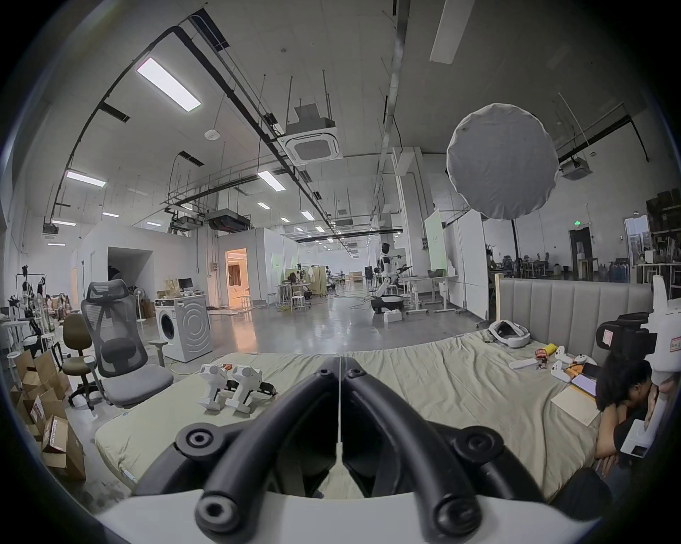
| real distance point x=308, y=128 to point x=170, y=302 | 3.27 meters |
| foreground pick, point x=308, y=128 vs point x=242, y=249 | point x=308, y=128 |
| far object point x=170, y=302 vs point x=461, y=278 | point x=461, y=278 |
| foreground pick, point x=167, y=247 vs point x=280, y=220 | point x=167, y=247 |
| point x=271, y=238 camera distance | 7.65 meters |
